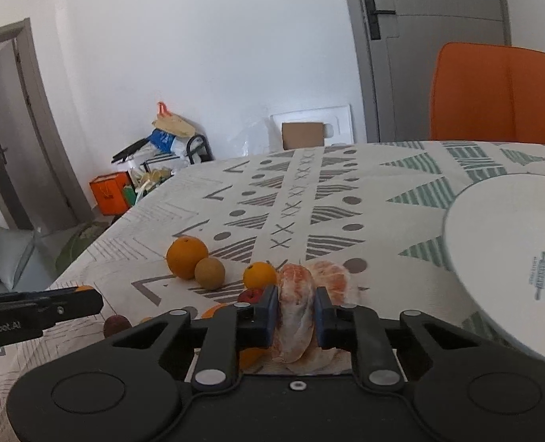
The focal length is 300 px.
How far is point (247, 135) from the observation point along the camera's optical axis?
5.230ft

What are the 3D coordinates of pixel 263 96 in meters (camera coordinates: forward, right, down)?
(1.605, -0.060, -0.713)

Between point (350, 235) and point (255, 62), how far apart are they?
5.106ft

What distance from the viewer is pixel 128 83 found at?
176.0cm

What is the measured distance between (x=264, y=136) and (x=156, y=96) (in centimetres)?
86.6

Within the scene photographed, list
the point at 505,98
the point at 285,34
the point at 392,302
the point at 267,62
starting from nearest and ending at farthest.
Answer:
the point at 392,302
the point at 505,98
the point at 285,34
the point at 267,62

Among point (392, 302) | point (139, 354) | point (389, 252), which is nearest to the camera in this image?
point (139, 354)

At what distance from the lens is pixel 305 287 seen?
0.129 m

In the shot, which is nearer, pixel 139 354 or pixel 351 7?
pixel 139 354

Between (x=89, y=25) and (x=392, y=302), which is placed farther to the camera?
(x=89, y=25)

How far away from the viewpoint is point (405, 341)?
78 mm

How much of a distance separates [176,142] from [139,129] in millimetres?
511

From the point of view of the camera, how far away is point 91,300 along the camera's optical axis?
0.172m

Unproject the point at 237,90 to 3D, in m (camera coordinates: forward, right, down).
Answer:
(1.625, -0.215, -0.764)

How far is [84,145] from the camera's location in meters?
2.186

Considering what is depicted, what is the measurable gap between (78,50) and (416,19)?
2.372 metres

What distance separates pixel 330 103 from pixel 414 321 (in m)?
1.614

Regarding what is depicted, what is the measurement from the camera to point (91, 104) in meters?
1.934

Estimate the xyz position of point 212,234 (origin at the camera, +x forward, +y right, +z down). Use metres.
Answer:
(0.301, -0.062, 0.014)

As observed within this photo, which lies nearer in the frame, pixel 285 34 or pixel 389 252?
pixel 389 252

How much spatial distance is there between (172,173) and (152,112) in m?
0.512

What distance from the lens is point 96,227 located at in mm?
2235

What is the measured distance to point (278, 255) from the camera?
9.73 inches
